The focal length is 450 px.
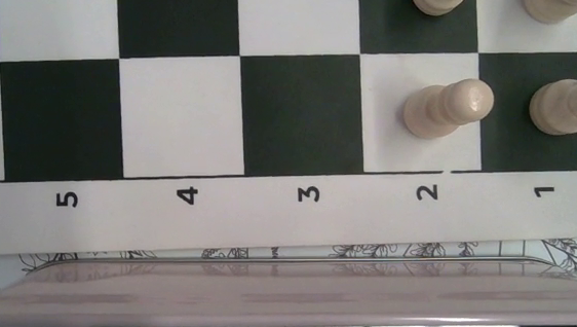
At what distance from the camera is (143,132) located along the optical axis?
0.437 feet

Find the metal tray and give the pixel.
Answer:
(207, 301)

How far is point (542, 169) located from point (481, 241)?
0.030 meters

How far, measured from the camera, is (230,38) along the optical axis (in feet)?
0.453

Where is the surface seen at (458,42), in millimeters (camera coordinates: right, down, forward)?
(52, -37, 148)

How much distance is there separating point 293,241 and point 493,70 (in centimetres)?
8.2

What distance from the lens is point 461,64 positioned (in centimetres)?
14.8

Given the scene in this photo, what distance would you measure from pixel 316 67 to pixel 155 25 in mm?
51

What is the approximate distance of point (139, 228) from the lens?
132 mm

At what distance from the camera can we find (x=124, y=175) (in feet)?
0.433

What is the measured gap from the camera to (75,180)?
0.130m

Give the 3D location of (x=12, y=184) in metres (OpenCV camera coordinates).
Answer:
(-0.085, 0.006, 0.127)

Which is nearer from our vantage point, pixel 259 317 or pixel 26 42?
pixel 259 317

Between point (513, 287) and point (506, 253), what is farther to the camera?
point (506, 253)

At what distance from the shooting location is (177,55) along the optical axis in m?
0.136

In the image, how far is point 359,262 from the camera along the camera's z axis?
0.466 ft

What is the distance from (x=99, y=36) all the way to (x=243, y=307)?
96 millimetres

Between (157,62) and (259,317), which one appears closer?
(259,317)
